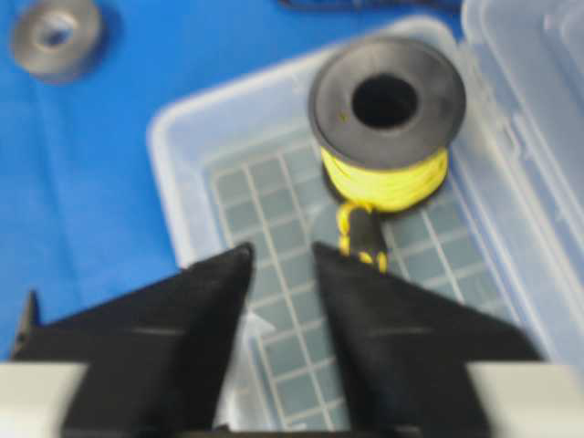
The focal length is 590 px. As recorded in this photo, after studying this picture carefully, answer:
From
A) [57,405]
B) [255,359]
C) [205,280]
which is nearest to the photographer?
[57,405]

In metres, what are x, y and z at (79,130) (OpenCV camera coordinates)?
(-0.156, -0.072, 0.443)

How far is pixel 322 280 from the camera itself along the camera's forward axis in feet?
0.449

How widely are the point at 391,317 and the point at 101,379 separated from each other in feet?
0.148

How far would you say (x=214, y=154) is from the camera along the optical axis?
0.408 meters

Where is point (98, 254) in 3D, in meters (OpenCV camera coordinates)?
(-0.133, 0.019, 0.416)

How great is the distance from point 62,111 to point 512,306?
34.7 centimetres

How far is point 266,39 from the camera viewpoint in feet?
1.378

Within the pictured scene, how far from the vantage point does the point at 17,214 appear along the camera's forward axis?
1.444ft

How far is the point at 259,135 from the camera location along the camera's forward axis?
0.403 meters

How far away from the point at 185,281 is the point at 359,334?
37 millimetres

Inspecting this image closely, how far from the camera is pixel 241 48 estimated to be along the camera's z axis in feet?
1.390

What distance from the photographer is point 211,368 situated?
117 millimetres

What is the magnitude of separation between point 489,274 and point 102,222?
262 mm

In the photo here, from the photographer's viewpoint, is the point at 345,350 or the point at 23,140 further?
the point at 23,140

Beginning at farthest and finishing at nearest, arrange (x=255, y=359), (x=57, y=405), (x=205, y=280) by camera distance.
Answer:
(x=255, y=359) → (x=205, y=280) → (x=57, y=405)

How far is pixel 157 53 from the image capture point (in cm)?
44.2

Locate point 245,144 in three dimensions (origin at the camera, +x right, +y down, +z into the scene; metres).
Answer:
(-0.030, -0.057, 0.404)

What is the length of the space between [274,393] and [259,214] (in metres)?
0.115

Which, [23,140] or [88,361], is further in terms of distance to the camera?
[23,140]

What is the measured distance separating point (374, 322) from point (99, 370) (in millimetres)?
41

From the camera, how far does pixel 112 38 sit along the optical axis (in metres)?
0.456

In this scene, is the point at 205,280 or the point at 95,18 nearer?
the point at 205,280
